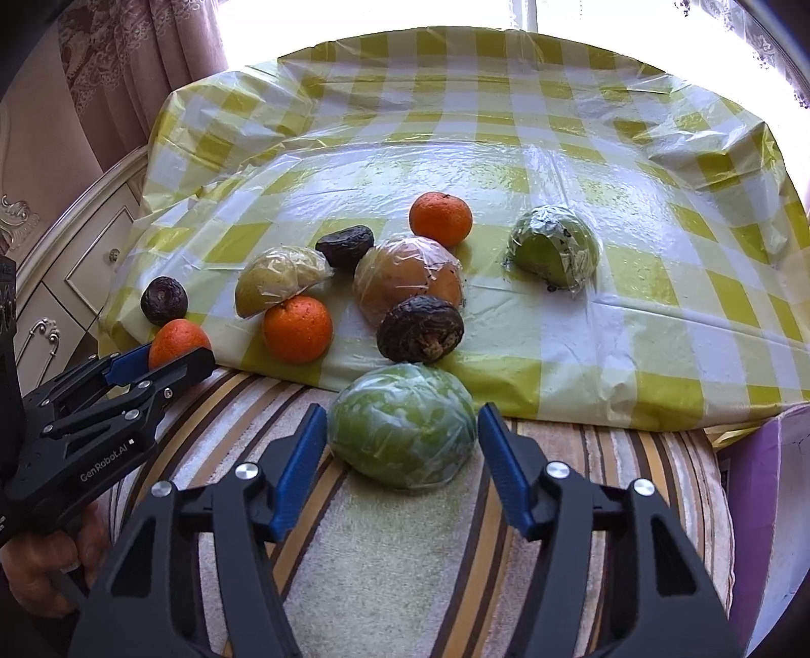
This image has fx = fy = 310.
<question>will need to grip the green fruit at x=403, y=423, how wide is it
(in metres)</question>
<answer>Around 0.054 m.</answer>
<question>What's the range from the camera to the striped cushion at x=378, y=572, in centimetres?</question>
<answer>Around 8.4 cm.</answer>
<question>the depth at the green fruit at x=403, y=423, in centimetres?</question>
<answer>Around 9.7 cm.</answer>
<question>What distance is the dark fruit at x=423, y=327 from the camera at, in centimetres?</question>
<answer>Around 13.3 cm.</answer>
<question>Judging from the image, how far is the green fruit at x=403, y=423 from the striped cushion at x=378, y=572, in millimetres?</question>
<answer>Around 55 mm.</answer>
